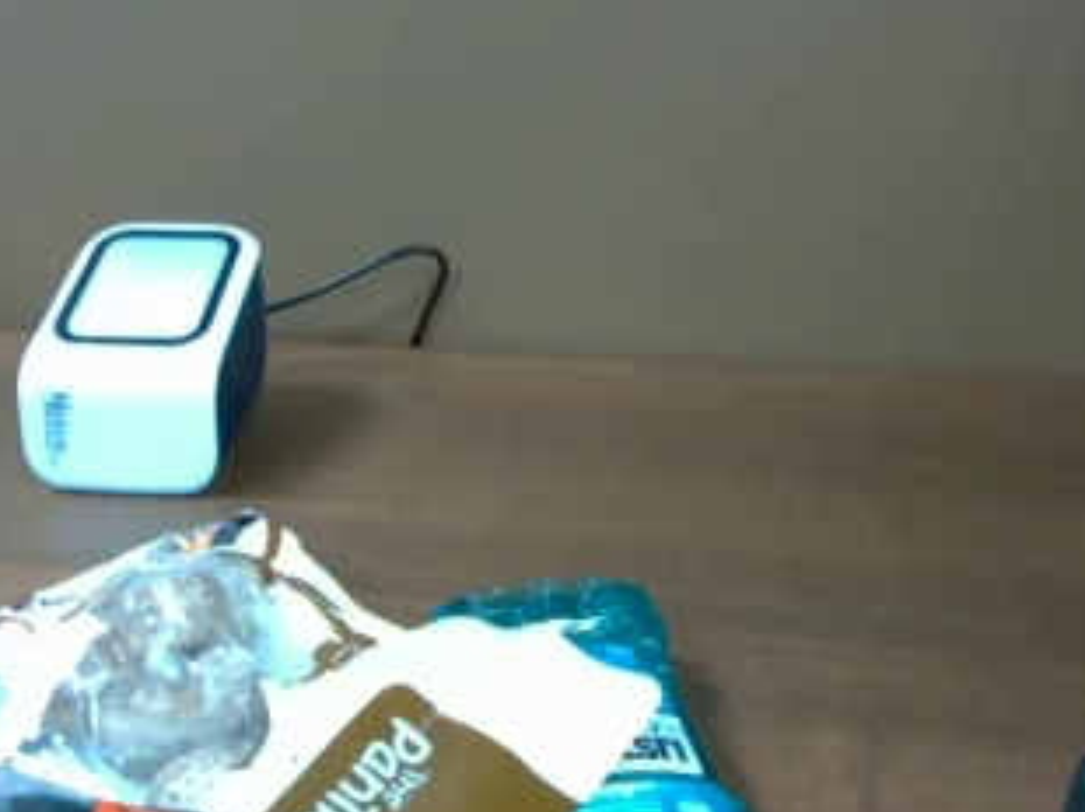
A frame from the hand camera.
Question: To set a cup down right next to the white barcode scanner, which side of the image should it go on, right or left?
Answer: left

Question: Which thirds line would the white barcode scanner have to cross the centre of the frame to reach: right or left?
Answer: right

